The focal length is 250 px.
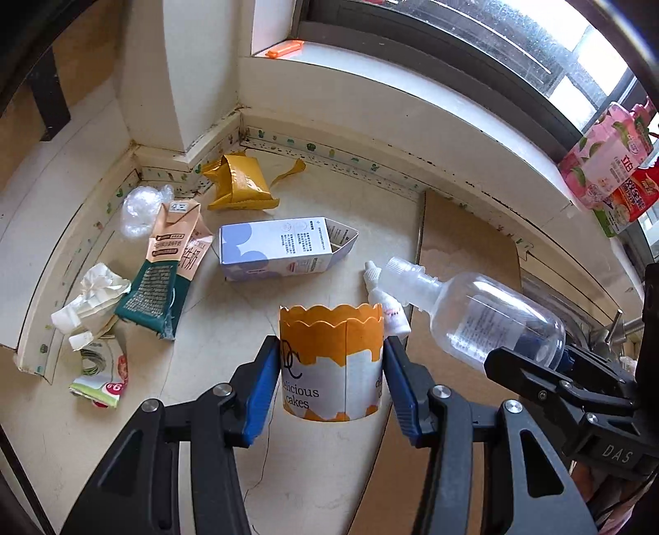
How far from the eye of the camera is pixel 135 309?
0.130 metres

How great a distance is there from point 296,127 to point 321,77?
6.9 cm

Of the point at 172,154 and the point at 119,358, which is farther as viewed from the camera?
the point at 172,154

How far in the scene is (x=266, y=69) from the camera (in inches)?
7.82

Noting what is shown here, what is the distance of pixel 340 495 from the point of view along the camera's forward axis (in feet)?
0.486

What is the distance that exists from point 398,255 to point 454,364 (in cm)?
11.9

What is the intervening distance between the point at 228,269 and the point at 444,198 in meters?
0.260

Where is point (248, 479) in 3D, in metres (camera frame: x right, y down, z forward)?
(-0.061, 0.154, 0.143)

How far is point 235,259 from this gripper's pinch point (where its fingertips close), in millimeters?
94

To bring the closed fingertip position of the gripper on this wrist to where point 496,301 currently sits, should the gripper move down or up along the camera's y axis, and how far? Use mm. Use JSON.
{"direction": "up", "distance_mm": 23}

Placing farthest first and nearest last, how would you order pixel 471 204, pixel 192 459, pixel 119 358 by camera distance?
pixel 471 204
pixel 119 358
pixel 192 459

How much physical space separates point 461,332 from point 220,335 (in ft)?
0.557

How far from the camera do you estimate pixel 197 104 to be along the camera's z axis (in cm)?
18.1

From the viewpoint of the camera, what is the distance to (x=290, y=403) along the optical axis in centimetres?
10.4

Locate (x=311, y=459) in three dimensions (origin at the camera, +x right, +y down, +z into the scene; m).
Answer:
(-0.012, 0.139, 0.159)

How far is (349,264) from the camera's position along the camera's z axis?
0.759 feet

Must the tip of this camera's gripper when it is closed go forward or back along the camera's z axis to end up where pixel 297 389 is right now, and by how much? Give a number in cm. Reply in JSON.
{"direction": "back", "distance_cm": 3.0}

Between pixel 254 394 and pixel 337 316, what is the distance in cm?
4.3

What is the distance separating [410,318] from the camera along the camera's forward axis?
214 millimetres

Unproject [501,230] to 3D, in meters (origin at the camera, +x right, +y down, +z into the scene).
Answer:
(0.242, -0.068, 0.289)

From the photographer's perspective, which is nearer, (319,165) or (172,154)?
(172,154)

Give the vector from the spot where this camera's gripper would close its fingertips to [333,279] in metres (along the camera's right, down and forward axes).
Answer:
(0.005, -0.035, 0.092)

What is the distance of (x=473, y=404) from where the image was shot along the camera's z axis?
7.1 centimetres

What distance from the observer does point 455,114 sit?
0.200m

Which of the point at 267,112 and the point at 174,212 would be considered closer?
the point at 174,212

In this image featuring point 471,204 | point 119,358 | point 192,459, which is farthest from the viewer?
point 471,204

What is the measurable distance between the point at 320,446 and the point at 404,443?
2.68 inches
